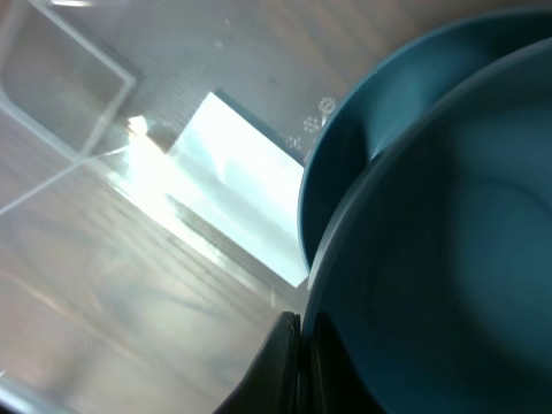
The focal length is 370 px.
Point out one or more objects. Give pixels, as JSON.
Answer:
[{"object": "dark blue bowl", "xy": [488, 265]}]

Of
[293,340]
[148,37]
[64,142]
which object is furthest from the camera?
[64,142]

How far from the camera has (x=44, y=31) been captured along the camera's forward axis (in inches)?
8.86

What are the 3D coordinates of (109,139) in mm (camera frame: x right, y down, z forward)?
(-106, -43, 245)

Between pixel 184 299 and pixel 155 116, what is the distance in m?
0.134

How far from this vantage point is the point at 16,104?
0.245 meters

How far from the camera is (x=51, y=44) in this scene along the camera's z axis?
22.7 cm

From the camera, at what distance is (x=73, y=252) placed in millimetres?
282

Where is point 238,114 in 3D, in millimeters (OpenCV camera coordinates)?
(-22, -55, 225)

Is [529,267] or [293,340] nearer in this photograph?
[293,340]

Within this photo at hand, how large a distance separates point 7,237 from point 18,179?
1.97 inches

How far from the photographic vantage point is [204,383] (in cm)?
31.4

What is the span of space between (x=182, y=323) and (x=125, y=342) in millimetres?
54

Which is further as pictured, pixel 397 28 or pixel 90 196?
pixel 90 196

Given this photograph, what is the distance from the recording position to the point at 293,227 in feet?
0.817

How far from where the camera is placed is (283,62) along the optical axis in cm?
20.9

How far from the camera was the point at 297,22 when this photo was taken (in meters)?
0.201

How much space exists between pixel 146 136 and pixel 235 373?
197 millimetres
